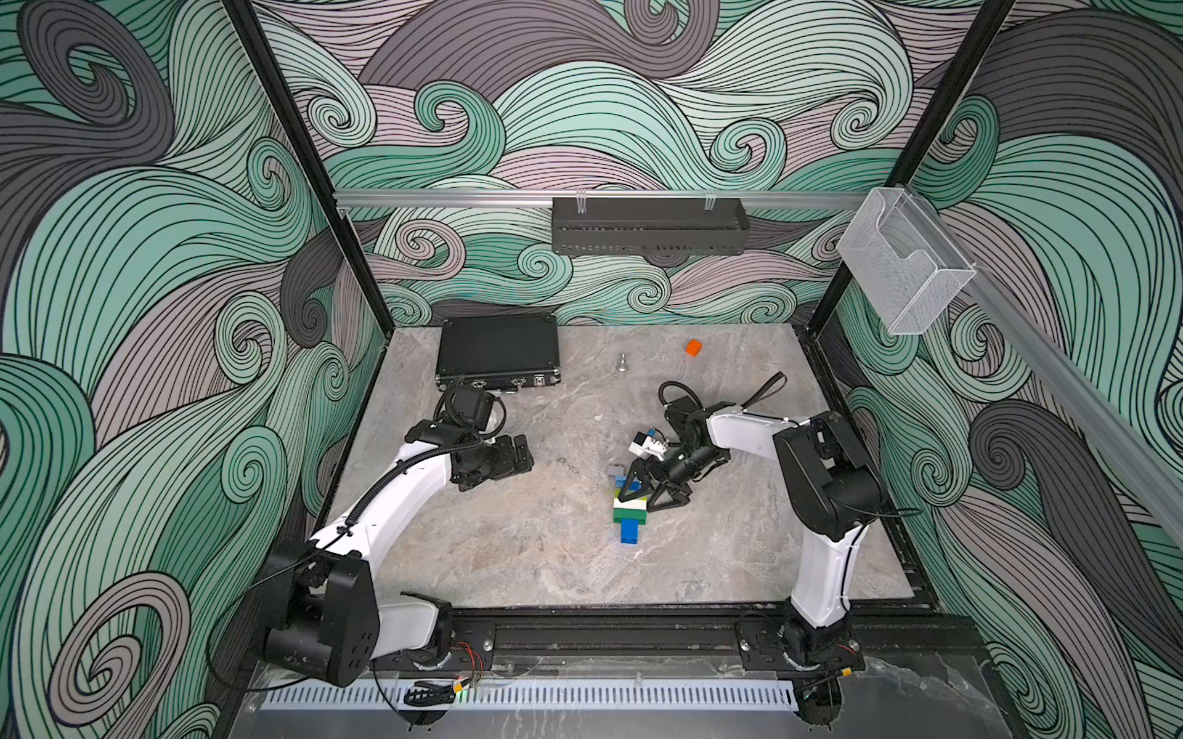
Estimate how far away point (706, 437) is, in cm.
74.2
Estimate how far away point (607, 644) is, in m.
0.763
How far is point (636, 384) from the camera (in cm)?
112.0
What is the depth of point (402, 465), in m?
0.527
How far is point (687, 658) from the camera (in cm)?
74.2
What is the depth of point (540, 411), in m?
1.067
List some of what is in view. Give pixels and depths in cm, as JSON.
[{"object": "white slotted cable duct", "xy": [755, 694], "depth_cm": 71.1}]
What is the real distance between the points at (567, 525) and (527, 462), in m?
0.204
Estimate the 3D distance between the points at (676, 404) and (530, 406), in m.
0.376
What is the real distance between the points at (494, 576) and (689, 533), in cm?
38.0
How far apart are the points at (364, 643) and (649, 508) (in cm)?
58.0
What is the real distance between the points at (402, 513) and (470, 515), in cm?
43.1
